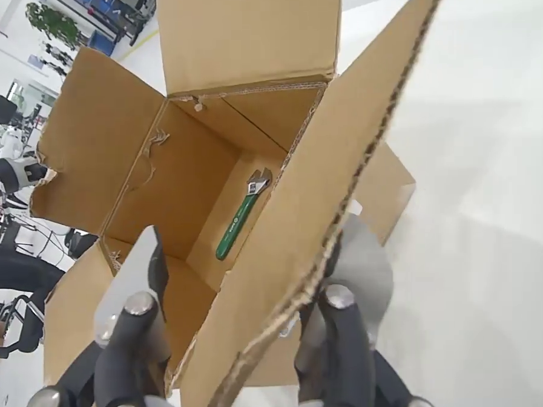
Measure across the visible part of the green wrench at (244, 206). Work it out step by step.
Physical size ≈ 15.1 cm
Endpoints: (215, 256), (266, 169)
Size in the image = √((266 − 215)² + (256 − 169)²) = 101 px
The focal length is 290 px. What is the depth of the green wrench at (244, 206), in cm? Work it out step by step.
Depth = focal length × physical size ÷ size in the image = 290 × 15.1 ÷ 101 = 43.4 cm
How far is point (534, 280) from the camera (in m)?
0.192
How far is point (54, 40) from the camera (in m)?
5.547
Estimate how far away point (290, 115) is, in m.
0.268
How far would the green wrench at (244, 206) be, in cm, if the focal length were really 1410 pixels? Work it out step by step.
Depth = focal length × physical size ÷ size in the image = 1410 × 15.1 ÷ 101 = 210.8 cm
